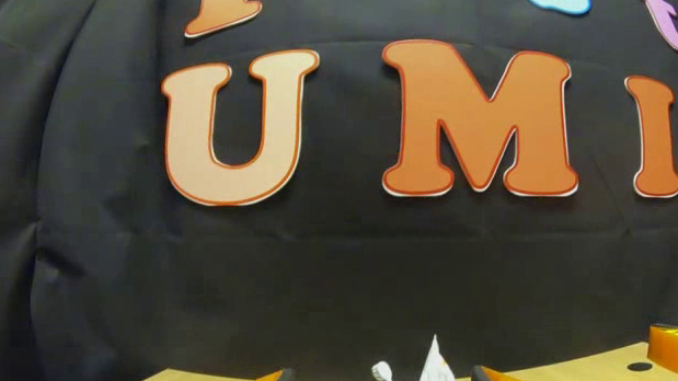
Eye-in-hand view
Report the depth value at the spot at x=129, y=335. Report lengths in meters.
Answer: About 0.562 m
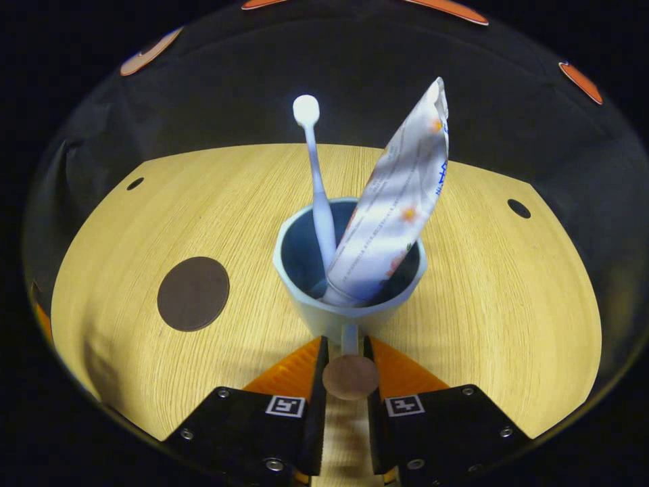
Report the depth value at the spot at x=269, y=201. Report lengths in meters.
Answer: About 0.257 m
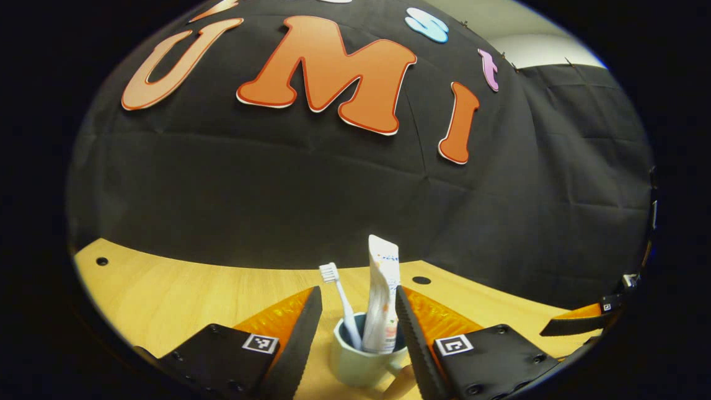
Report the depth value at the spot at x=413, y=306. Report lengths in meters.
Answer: About 0.109 m
